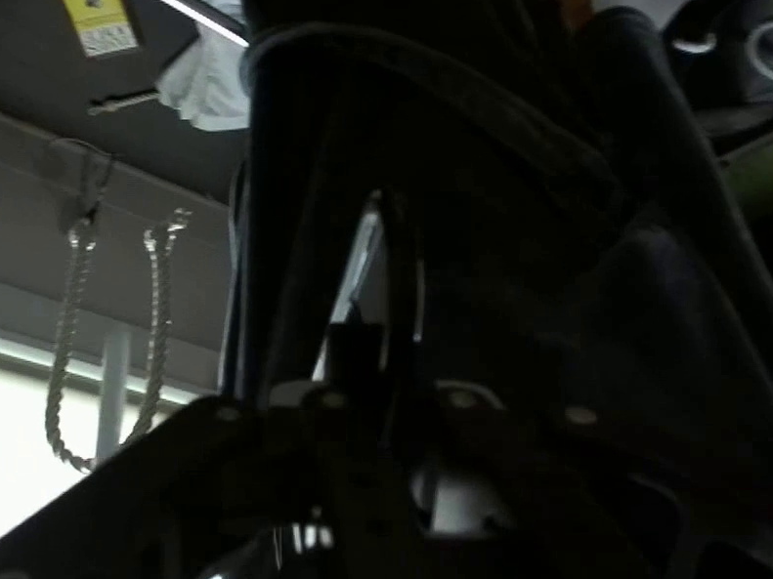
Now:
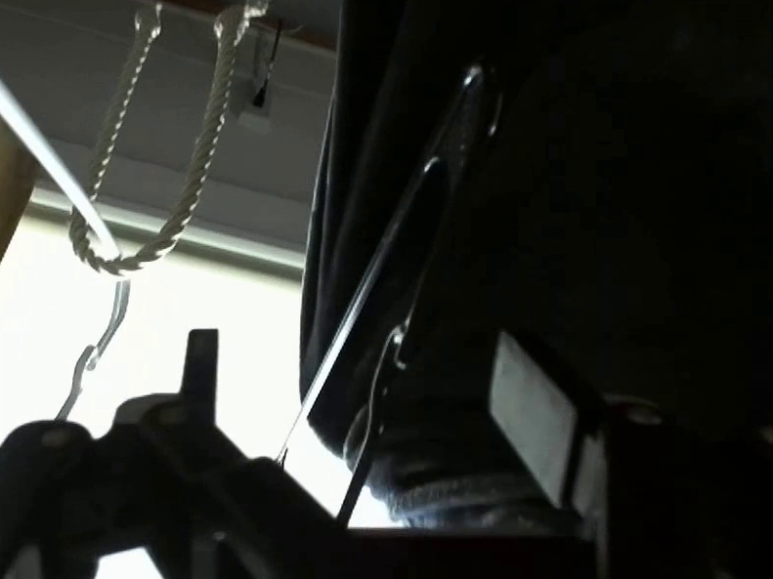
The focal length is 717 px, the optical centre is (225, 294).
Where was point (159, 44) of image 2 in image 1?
out of view
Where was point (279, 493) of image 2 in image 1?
on the gripper
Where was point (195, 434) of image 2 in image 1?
on the gripper
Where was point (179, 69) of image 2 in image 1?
[10, 181]
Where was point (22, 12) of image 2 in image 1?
out of view
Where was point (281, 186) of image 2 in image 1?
[109, 304]
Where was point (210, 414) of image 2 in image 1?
on the gripper
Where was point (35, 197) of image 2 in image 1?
out of view
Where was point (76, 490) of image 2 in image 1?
on the gripper
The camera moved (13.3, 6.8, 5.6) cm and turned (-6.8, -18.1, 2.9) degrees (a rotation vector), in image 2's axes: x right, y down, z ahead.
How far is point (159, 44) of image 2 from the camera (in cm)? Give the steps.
In image 1: out of view, so can't triangulate
Depth ≈ 175.6 cm
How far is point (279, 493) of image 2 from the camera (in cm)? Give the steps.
In image 1: it moves with the camera, so can't triangulate
Depth ≈ 9.4 cm
